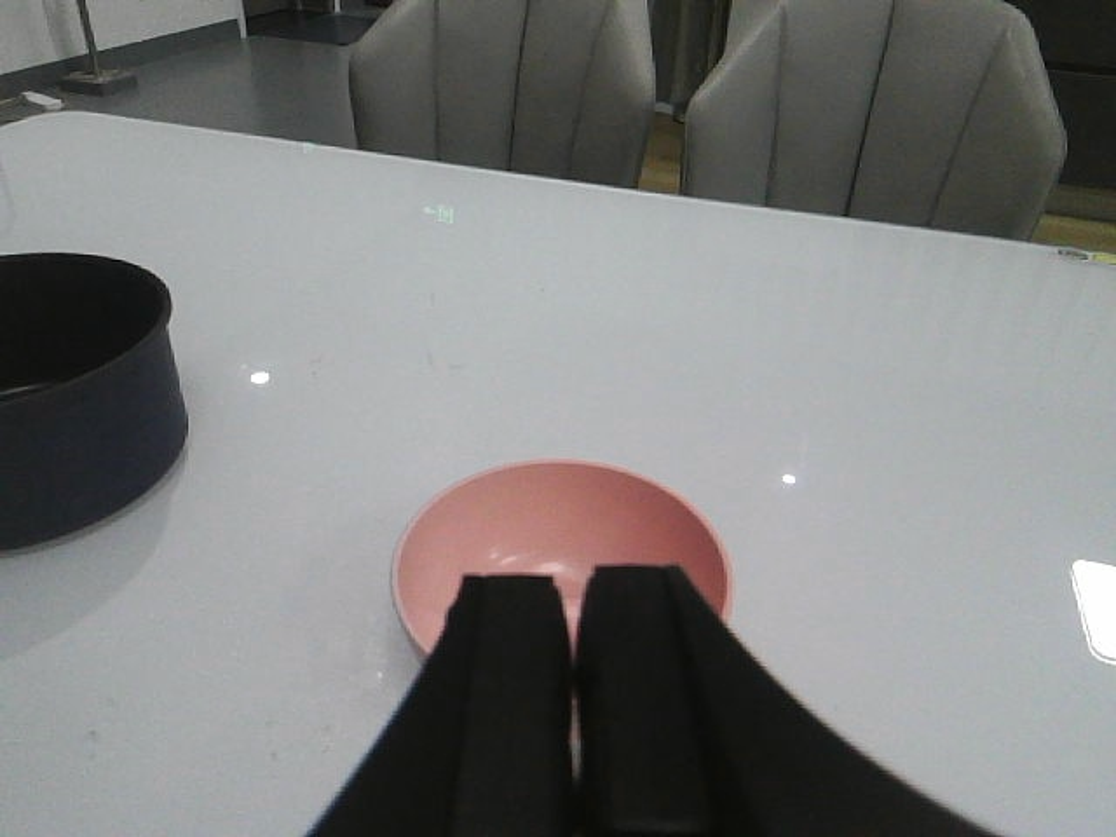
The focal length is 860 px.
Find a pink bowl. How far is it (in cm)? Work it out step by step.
Position in the image: (536, 518)
Edge pixels: (395, 565), (712, 531)
Size in the image = sqrt((712 - 395)**2 + (565 - 531)**2) = 319 px
Actual size ~ 13.6 cm
Depth = focal length * actual size / size in the image = 860 * 13.6 / 319 = 36.7 cm
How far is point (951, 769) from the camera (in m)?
0.341
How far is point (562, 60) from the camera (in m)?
1.320
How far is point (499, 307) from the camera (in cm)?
66.0
